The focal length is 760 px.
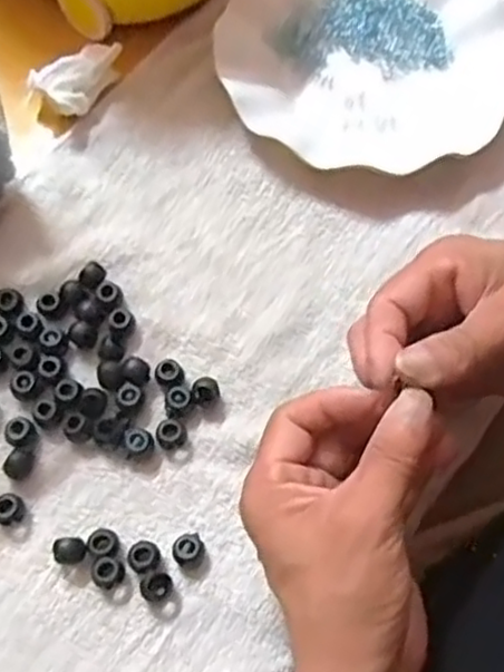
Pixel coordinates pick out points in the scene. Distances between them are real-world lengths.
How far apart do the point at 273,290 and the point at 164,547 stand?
155mm

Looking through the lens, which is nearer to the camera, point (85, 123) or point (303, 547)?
point (303, 547)

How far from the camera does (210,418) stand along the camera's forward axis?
1.290 feet

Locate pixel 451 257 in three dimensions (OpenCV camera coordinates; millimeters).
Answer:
(89, -34, 340)

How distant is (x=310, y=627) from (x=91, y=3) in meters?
0.397

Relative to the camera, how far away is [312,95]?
0.491 metres

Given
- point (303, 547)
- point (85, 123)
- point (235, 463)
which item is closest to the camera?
point (303, 547)

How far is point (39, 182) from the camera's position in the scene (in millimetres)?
460

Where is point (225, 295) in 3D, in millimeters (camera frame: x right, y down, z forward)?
(-14, -21, 428)

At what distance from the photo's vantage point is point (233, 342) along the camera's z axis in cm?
41.5

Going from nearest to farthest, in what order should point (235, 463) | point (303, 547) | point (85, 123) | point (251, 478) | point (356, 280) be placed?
point (303, 547) < point (251, 478) < point (235, 463) < point (356, 280) < point (85, 123)

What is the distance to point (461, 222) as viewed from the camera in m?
0.436

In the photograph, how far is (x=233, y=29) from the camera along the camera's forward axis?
0.483 meters

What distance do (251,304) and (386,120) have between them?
0.149 metres

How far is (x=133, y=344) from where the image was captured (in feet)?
1.353

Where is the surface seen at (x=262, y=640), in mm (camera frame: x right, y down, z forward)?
(5, 144, 345)

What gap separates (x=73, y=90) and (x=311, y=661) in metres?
0.354

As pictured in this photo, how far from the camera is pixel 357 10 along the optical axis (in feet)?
1.653

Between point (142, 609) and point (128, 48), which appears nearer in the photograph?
point (142, 609)

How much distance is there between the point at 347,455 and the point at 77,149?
26.0 cm

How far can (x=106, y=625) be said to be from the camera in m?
0.351

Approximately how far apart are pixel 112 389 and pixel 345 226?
0.165 m

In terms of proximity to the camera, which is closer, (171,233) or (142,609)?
(142,609)
